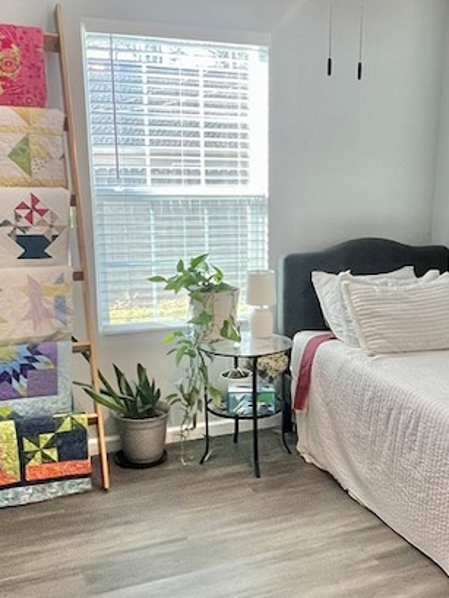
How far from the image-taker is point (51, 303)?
319 cm

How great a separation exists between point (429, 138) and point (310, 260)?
107 cm

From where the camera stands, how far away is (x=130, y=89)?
3.47m

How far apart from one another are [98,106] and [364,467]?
2.07 metres

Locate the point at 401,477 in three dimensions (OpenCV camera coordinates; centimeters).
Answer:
(71, 71, 269)

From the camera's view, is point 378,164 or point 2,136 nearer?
point 2,136

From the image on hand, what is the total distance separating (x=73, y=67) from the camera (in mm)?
3353

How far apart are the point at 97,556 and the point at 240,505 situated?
67 cm

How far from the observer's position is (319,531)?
9.22ft

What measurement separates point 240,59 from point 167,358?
1559 mm

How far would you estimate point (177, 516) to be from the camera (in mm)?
2973

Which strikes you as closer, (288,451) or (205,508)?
(205,508)

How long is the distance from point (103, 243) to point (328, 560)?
6.09 ft

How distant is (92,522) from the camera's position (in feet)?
9.70

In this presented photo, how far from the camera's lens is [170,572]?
2.56 metres

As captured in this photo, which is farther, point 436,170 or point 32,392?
point 436,170

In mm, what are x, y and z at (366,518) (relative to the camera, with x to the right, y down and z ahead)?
(612, 949, 2905)

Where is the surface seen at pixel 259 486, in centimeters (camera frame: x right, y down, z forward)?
(17, 89, 324)

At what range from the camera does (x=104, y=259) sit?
3.54 m

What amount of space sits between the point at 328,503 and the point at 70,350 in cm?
135

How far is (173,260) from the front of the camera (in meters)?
3.66
